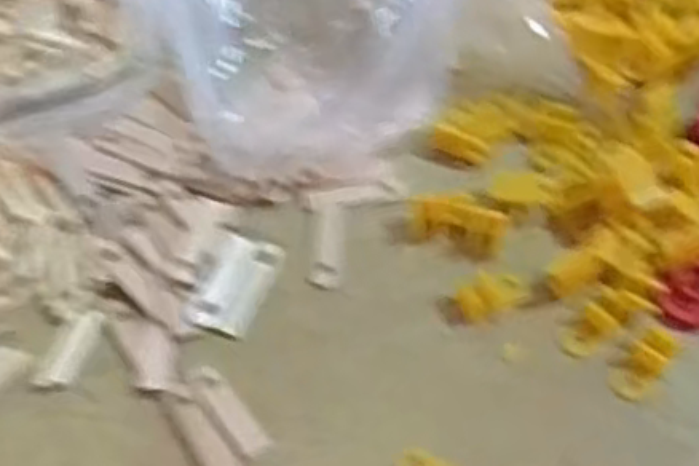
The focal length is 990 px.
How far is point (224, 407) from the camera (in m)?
0.336
